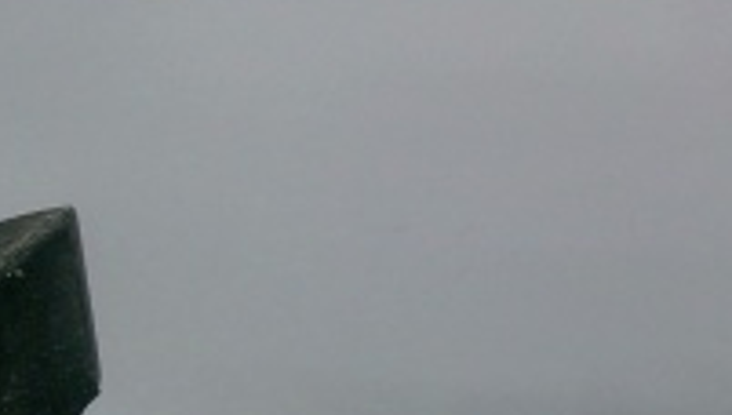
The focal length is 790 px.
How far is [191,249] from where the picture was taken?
0.771 ft

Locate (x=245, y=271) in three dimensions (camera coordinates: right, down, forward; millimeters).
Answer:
(-33, 18, 222)

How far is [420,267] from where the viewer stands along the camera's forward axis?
211 mm

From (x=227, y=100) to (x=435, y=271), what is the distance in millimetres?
134

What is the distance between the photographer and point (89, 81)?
34.2cm

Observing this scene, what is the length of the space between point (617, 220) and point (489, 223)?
0.035 metres

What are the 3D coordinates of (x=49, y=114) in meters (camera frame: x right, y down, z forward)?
(-0.124, -0.037, 0.322)

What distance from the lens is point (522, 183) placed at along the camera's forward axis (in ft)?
0.761

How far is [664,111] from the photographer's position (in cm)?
24.9

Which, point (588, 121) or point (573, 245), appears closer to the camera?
point (573, 245)

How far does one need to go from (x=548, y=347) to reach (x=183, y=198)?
0.131m

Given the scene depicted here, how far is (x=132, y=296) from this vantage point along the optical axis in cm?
22.3

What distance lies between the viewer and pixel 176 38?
36.2 cm

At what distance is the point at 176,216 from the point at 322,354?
0.082 m

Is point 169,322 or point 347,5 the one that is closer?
point 169,322

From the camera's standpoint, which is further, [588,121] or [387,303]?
[588,121]

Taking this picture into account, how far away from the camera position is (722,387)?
0.535ft

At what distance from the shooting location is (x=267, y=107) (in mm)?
295

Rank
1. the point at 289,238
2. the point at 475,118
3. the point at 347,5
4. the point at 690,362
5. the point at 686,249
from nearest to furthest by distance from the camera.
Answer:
the point at 690,362 < the point at 686,249 < the point at 289,238 < the point at 475,118 < the point at 347,5

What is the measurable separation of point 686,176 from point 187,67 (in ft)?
0.684

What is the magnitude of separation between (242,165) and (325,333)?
0.287 ft

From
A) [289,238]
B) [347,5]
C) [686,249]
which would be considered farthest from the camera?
[347,5]

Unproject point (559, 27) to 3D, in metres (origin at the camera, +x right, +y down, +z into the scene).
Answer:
(0.077, -0.072, 0.308)
